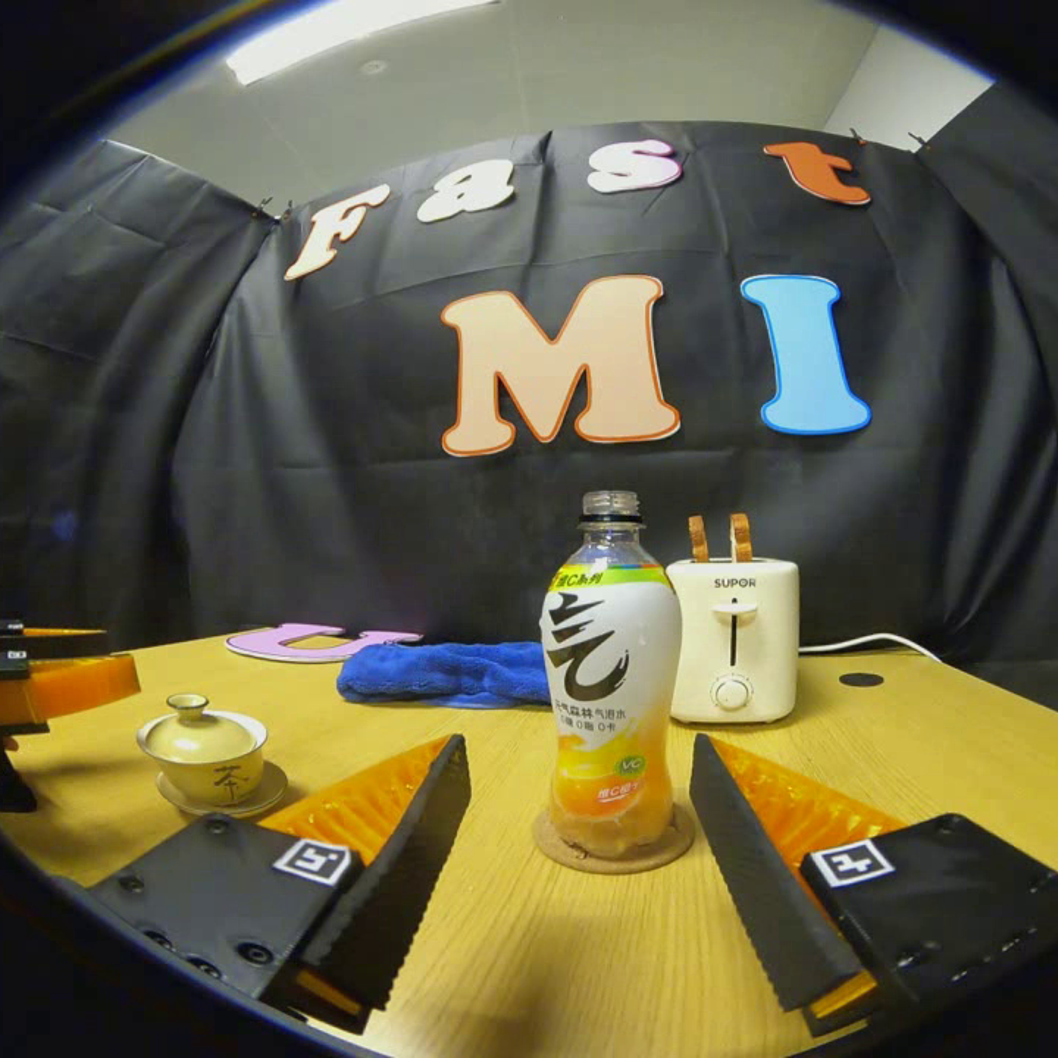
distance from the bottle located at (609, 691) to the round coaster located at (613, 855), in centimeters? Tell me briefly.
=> Close to 11.7 centimetres.
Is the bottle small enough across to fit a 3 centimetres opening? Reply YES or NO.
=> NO
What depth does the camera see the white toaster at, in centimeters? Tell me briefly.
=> Close to 41.4 centimetres.
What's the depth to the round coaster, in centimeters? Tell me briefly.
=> Somewhere near 19.9 centimetres.
